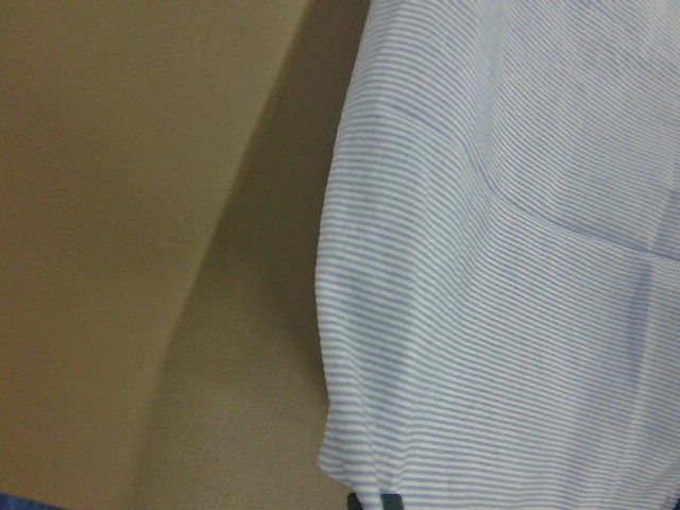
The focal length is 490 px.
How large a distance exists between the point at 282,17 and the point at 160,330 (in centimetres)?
13.5

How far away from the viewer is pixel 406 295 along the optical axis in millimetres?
178

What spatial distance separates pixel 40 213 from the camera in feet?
0.57

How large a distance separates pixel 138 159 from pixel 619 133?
23.6 cm

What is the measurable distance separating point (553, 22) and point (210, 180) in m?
0.18

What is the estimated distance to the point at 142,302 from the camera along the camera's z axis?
0.609 feet

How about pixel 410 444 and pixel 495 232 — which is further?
pixel 495 232

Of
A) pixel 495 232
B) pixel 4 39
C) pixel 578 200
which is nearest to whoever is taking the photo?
pixel 4 39

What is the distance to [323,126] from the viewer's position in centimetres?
20.9

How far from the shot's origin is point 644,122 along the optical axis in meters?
0.27

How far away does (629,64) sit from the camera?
260mm

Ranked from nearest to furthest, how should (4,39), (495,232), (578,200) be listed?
1. (4,39)
2. (495,232)
3. (578,200)

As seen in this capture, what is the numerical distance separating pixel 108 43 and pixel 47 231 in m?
0.07

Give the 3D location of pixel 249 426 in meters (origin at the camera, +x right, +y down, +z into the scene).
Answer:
(-0.037, 0.068, 0.201)

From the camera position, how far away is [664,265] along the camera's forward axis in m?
0.27

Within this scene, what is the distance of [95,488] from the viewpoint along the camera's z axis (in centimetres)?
18.0

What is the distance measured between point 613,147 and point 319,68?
0.16m

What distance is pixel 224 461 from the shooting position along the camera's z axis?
0.647 ft

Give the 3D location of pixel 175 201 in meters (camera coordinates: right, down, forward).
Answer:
(-0.063, -0.022, 0.189)

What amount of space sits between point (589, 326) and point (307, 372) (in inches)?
5.75

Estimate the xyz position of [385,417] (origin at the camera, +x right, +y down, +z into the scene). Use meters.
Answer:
(0.015, 0.055, 0.172)

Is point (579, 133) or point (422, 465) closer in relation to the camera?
point (422, 465)

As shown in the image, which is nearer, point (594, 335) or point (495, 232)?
point (495, 232)
